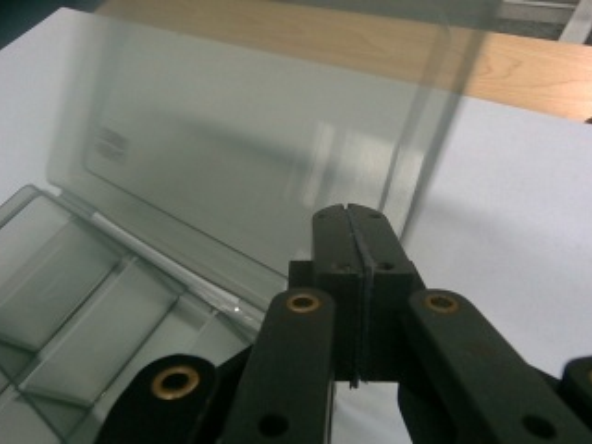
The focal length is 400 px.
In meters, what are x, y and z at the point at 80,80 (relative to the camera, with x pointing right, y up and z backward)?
(-0.188, 0.124, -0.356)

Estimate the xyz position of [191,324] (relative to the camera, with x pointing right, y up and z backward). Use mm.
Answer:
(-50, -50, -196)

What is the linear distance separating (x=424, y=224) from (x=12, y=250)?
0.718 ft

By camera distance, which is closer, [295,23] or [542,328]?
[542,328]

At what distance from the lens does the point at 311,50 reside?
340 mm

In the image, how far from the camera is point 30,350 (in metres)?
0.203

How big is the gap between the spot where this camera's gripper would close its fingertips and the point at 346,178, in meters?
0.118

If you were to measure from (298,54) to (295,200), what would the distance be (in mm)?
174

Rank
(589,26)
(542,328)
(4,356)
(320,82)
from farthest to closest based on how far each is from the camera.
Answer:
(589,26)
(320,82)
(4,356)
(542,328)

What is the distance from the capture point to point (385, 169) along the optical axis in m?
0.223

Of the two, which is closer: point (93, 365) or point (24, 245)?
point (93, 365)

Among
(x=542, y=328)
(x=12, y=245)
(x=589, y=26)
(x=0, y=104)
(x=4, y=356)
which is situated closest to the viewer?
(x=542, y=328)

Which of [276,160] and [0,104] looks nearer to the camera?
[276,160]

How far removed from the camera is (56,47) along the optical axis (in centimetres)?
40.1

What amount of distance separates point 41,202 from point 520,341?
24.5 centimetres

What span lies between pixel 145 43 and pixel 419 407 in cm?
39.2

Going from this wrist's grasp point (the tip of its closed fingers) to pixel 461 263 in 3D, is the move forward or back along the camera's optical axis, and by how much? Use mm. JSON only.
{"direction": "forward", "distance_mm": 71}

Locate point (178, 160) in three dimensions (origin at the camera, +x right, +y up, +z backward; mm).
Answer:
(-77, 41, -268)

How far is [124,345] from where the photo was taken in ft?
0.610

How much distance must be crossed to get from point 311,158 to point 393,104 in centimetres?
6.4

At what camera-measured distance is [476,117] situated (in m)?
0.230

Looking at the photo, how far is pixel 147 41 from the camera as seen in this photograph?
0.371m

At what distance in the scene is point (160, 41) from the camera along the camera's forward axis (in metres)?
0.366

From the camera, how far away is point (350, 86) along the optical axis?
0.887 feet

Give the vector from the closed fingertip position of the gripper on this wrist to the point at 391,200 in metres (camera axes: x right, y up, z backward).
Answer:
(0.038, 0.018, -0.098)

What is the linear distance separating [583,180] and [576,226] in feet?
0.093

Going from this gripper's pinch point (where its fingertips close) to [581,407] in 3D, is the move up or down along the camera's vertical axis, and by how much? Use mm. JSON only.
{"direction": "down", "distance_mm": 19}
